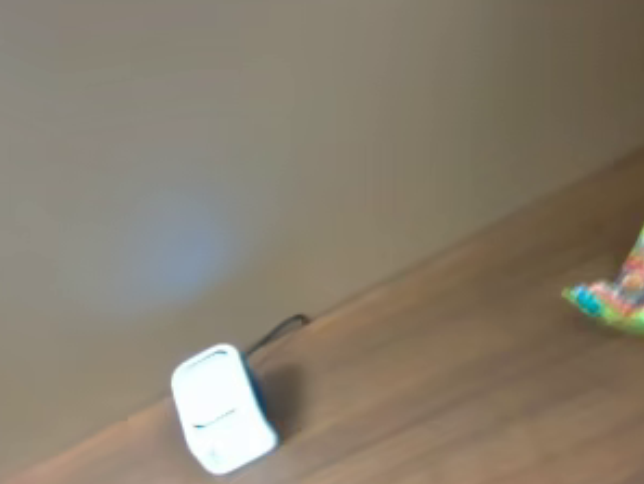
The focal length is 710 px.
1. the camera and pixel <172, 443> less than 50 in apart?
Yes
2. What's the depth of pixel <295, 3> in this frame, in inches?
28.0
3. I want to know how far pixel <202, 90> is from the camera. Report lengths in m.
0.741
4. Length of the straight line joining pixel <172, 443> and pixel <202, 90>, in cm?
45.4
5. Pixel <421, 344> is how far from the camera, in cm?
83.9
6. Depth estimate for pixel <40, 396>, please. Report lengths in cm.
92.2
